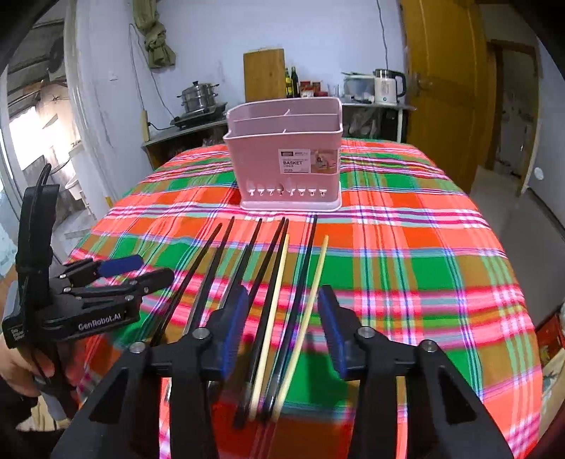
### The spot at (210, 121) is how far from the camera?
~118.9 cm

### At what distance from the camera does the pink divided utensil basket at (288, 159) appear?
~25.4 cm

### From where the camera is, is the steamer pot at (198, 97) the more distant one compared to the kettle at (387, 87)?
yes

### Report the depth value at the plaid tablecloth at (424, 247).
~21.0 cm

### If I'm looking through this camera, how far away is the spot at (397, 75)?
~90.9 cm

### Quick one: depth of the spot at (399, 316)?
~16.0 cm

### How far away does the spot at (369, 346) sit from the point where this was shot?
~7.0 cm

